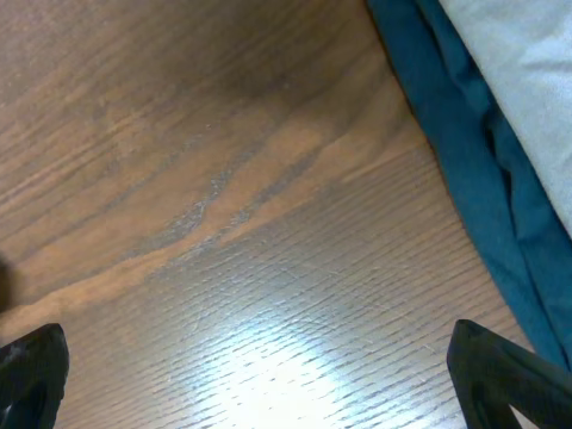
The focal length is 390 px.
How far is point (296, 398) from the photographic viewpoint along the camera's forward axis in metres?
0.221

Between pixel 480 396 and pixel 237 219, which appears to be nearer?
pixel 480 396

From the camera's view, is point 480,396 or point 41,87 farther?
point 41,87

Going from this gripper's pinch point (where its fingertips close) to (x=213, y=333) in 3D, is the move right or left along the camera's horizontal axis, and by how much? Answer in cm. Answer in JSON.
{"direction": "left", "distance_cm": 3.4}

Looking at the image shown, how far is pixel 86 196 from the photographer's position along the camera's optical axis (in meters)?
0.221

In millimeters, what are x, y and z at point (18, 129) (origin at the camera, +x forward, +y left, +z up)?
(220, 162, 52)

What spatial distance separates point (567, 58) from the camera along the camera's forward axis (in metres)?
0.175

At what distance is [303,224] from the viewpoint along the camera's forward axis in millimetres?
214

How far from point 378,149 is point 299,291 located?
0.088 metres

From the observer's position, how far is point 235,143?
0.214 meters

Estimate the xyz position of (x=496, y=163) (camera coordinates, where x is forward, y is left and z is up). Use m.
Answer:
(0.203, -0.106, 0.026)

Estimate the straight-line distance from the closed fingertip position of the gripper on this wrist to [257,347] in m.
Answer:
0.133

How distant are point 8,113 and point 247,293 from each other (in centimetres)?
18.0

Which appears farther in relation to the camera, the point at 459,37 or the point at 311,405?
the point at 311,405

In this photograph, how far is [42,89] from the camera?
0.715 ft

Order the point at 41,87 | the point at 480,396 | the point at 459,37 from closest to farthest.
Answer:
the point at 480,396, the point at 459,37, the point at 41,87

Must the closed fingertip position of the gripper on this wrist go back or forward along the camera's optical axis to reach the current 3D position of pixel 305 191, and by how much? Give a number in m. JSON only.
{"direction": "forward", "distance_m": 0.119}

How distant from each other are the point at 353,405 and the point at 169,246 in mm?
137

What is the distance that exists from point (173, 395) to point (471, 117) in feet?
0.741

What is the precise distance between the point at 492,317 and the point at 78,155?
0.248 meters

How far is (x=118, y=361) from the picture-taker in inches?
8.93

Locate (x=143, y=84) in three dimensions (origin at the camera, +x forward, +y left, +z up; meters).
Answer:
(0.214, 0.082, 0.075)

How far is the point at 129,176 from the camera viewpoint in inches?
8.61

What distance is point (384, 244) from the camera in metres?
0.212

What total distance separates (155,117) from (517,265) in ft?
0.683

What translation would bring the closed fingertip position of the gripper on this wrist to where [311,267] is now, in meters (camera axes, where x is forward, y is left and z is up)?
(0.121, -0.022, 0.005)

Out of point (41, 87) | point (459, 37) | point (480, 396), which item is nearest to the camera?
point (480, 396)
